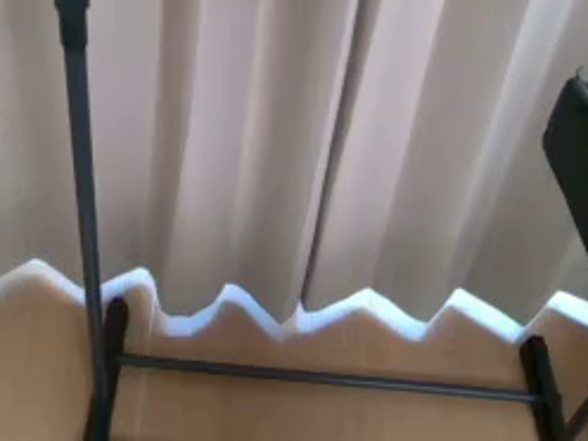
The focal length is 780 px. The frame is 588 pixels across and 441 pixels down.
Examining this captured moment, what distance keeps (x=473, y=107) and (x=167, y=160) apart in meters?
0.46

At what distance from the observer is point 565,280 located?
5.108 ft

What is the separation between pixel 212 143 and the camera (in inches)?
46.02

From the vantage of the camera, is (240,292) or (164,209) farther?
(240,292)

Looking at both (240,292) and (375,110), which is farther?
(240,292)

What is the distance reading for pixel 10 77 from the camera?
110.5 cm

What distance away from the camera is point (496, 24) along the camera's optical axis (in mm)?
1027

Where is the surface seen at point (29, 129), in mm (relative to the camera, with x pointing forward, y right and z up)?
(1184, -415, 144)

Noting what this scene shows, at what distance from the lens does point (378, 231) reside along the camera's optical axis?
4.591ft

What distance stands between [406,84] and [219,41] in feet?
0.92

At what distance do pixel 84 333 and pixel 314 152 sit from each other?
58.6 centimetres

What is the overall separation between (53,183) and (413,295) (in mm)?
678

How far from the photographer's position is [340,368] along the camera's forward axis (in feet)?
4.77

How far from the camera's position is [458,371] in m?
1.48

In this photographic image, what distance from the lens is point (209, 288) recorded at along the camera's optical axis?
4.775 feet

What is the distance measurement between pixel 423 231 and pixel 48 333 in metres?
0.70

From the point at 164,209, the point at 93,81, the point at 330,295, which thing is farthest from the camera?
the point at 330,295

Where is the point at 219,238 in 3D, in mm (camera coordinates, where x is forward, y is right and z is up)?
(1363, -132, -28)

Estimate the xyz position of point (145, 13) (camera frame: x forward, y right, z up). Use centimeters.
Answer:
(99.6, -19.5, 27.4)

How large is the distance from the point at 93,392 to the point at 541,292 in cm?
81.1

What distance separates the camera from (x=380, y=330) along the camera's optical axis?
1.52m

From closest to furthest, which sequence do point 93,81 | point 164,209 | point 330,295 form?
1. point 93,81
2. point 164,209
3. point 330,295

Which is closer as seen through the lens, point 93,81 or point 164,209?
point 93,81
